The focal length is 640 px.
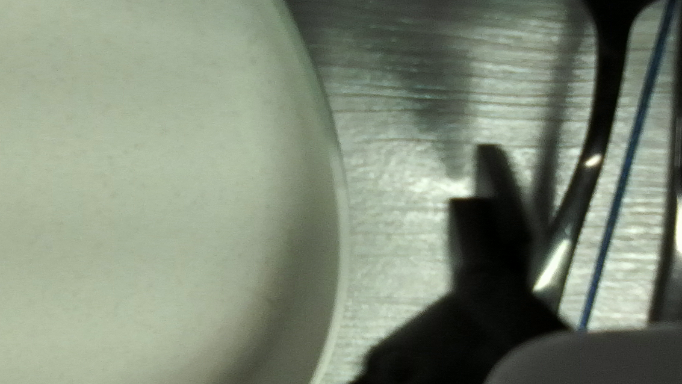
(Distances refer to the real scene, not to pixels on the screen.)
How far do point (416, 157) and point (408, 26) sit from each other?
34mm

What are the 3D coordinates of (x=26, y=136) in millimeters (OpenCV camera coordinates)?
(-72, -13, 157)

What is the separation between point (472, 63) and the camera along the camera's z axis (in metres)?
0.151

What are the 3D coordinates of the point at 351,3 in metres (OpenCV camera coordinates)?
(0.003, -0.042, 0.144)

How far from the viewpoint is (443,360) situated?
10.4 centimetres

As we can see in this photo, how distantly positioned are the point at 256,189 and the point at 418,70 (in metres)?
0.049

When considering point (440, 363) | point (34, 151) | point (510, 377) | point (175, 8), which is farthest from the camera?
point (34, 151)

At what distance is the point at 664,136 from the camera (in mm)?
162

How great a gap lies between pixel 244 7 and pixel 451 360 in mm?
83

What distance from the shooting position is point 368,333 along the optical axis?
19.3cm

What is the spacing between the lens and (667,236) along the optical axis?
0.584 ft

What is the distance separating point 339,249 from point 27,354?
0.102m

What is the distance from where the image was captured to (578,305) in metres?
0.190

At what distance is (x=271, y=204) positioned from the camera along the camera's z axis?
16.6cm

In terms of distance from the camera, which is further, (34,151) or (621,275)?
(621,275)

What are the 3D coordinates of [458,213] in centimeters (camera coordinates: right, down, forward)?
(2.6, 0.5, 13.8)

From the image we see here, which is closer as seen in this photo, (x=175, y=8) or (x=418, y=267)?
(x=175, y=8)

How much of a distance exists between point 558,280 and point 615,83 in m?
0.061

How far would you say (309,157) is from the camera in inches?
5.98

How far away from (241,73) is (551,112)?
7.6 centimetres

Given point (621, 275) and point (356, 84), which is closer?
point (356, 84)

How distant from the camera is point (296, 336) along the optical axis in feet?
0.574

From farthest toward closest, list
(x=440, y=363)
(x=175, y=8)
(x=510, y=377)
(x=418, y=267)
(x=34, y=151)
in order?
(x=418, y=267) > (x=34, y=151) > (x=175, y=8) > (x=440, y=363) > (x=510, y=377)
